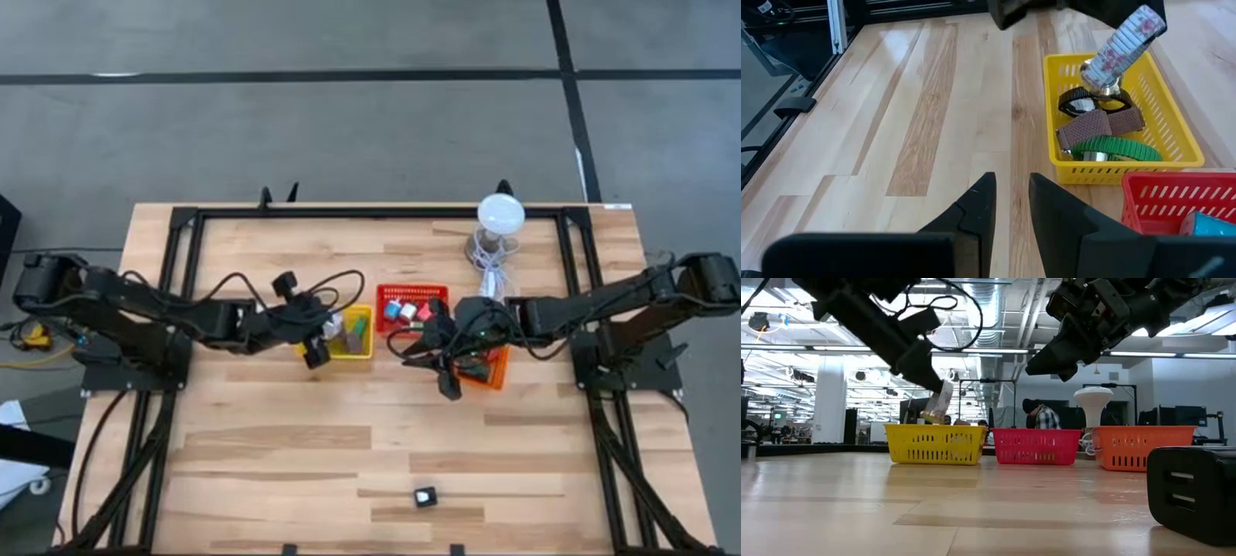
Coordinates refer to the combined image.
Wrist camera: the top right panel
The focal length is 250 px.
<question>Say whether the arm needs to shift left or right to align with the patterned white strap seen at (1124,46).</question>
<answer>Right.</answer>
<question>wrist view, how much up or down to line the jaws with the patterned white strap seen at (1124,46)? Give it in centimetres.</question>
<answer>Up by 5.5 centimeters.</answer>
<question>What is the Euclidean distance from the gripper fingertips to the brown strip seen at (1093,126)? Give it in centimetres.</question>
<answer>13.0 centimeters.</answer>
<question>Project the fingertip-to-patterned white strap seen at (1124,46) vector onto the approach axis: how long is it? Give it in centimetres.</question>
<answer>10.0 centimeters.</answer>
